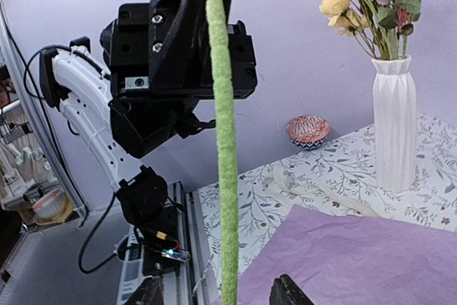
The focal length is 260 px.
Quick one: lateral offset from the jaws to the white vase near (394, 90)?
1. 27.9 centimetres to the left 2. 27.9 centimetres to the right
2. 27.9 centimetres to the right
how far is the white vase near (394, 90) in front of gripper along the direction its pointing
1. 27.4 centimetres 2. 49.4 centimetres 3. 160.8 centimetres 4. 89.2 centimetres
1. 27.4 centimetres
